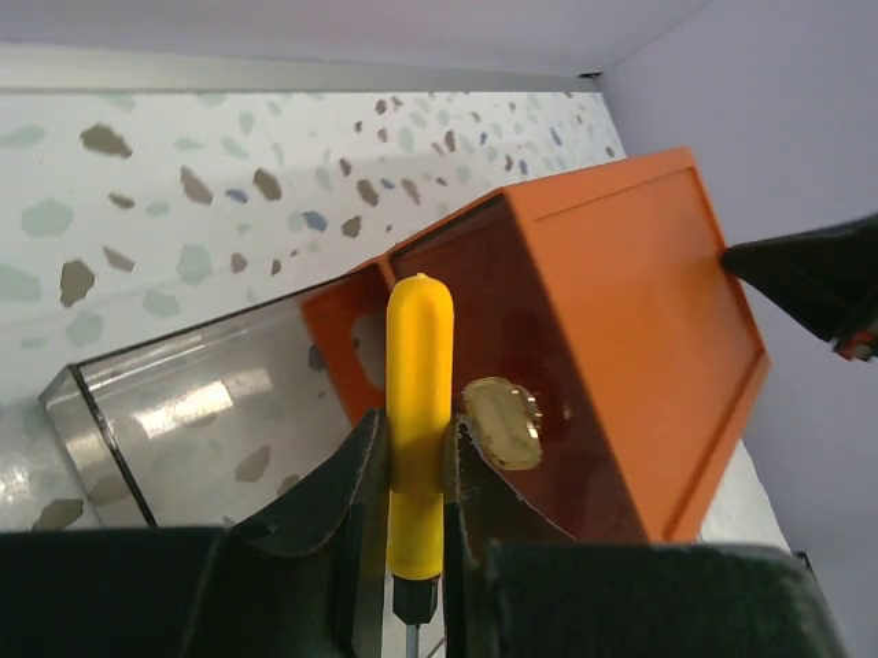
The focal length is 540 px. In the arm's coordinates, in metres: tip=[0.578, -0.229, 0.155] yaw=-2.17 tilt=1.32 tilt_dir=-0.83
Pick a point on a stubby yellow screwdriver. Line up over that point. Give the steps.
Stubby yellow screwdriver: at (419, 309)
Going straight down, the gripper lands at: (228, 471)
Error right in the picture ≈ -0.022 m (measured parallel to the ground, though from here the point appears right of the landing spot)
Error up in the picture ≈ 0.018 m
Picture right, in the arm's axes = (cos(yaw), sin(yaw)) = (cos(-2.17), sin(-2.17)) = (-0.564, -0.826)
Picture up, in the arm's axes = (-sin(yaw), cos(yaw)) = (0.826, -0.564)
Move = error right × picture right + error up × picture up = -0.022 × (-0.564, -0.826) + 0.018 × (0.826, -0.564) = (0.027, 0.008) m
New position = tip + move = (0.578, -0.229) + (0.027, 0.008) = (0.605, -0.221) m
Length of the move = √(0.027² + 0.008²) = 0.028 m
Lined up before the move (within 0.02 m)? 0.028 ≥ 0.02, so no
